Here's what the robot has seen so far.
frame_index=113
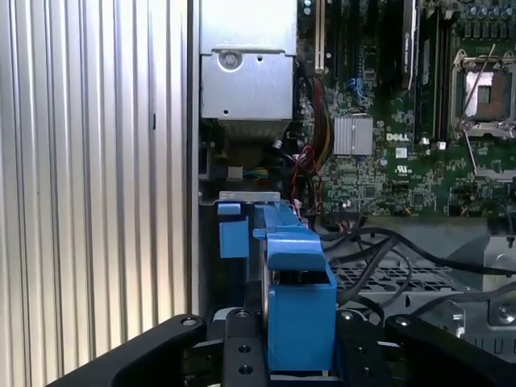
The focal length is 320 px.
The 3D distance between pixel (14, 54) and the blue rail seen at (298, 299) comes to 445 millimeters.
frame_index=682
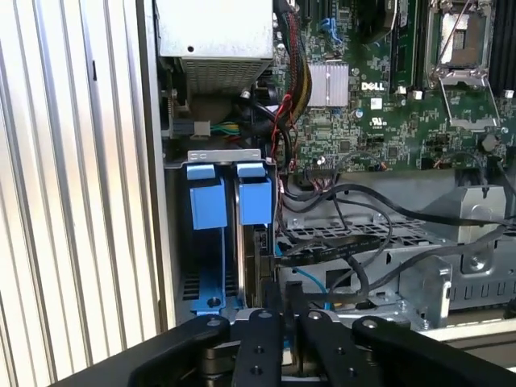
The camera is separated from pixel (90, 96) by 315 millimeters.
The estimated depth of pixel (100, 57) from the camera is 312 millimeters.
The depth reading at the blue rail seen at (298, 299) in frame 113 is 103 millimeters.
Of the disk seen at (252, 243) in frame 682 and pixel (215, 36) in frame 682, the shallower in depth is pixel (215, 36) in frame 682.
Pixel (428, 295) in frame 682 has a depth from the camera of 255 millimeters.
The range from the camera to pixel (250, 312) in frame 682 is 117 millimeters.
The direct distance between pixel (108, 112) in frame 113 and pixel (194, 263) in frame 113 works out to 251 millimeters.
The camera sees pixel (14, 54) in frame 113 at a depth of 368 millimeters.
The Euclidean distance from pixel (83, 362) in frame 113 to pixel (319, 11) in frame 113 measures 497 millimeters.
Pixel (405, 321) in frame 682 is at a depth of 260 millimeters.
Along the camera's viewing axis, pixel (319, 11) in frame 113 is 347 millimeters out.
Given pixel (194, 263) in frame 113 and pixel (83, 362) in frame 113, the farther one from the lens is pixel (83, 362) in frame 113.
